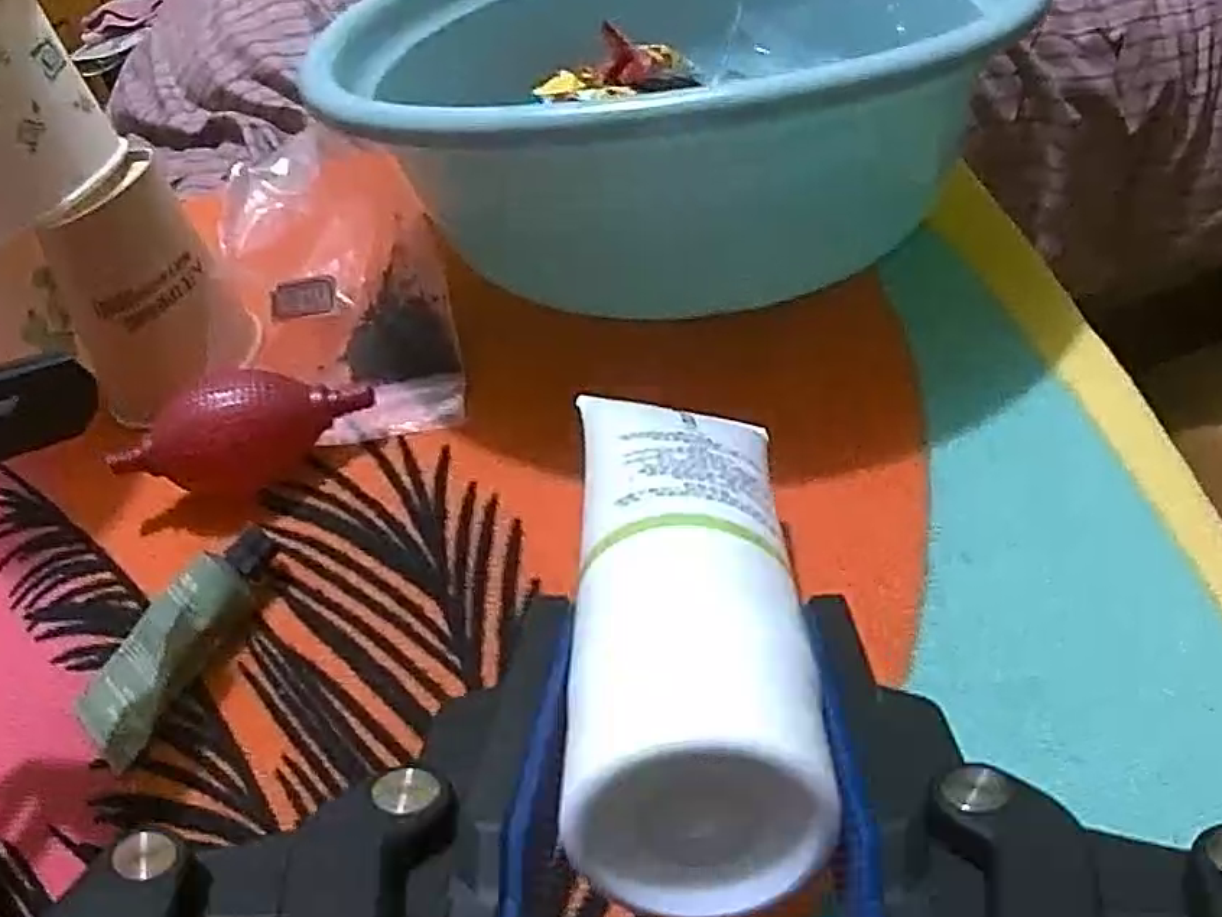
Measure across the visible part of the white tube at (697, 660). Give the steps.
Actual size ≈ 2.8 cm
Edge pixels: (573, 655), (815, 666)
Apparent size = √((815 - 573)² + (666 - 655)²) = 242 px
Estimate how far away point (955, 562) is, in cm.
21.1
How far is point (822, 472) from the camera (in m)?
0.24
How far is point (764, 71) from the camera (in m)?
0.41
